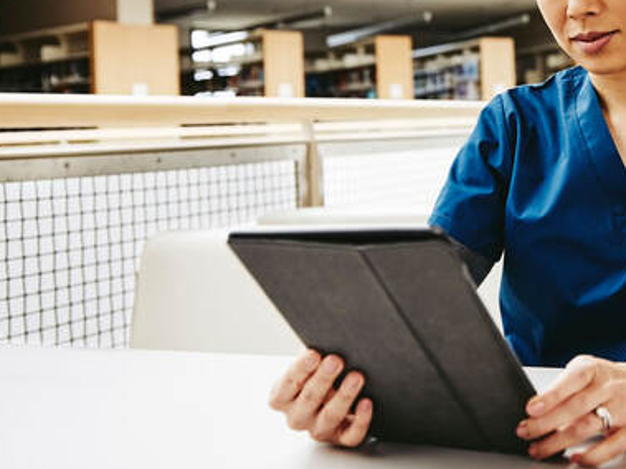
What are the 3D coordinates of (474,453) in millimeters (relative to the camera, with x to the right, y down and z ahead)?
(117, 158, 694)

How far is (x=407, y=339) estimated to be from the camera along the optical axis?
2.15 ft

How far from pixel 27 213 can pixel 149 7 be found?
9345 mm

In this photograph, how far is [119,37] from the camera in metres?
10.4

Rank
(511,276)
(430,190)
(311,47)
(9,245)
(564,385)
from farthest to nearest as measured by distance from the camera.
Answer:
(311,47) > (430,190) > (9,245) > (511,276) > (564,385)

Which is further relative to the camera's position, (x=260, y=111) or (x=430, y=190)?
(x=430, y=190)

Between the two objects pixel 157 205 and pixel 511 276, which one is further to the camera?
pixel 157 205

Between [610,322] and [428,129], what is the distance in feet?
7.91

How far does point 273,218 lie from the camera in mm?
2076

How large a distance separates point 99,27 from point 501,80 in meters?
6.06

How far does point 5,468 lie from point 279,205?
1.86m

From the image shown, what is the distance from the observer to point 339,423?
0.73m

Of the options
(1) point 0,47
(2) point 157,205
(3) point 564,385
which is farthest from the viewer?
(1) point 0,47

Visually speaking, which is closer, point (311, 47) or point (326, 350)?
point (326, 350)

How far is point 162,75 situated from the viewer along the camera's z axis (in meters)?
10.7

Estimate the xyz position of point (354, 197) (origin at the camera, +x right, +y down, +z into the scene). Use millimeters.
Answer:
(123, -110, 2881)

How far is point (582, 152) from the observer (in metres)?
1.10

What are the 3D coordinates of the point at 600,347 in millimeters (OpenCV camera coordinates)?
(337, 133, 1116)

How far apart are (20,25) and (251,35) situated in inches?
111

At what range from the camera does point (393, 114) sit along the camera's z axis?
7.96ft

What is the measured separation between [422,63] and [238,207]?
44.7 ft

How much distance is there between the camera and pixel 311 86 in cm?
1535

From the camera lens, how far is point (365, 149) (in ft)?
9.45
